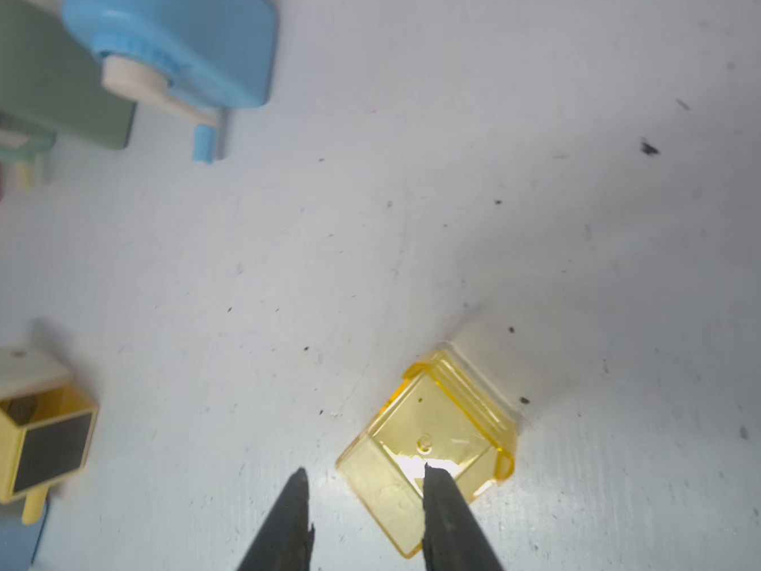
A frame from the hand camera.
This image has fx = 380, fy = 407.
From where the picture was taken, the yellow pencil sharpener seen at (25, 428) is about 216 millimetres away.
Measured against the claw, the yellow pencil sharpener seen at (25, 428) lies left.
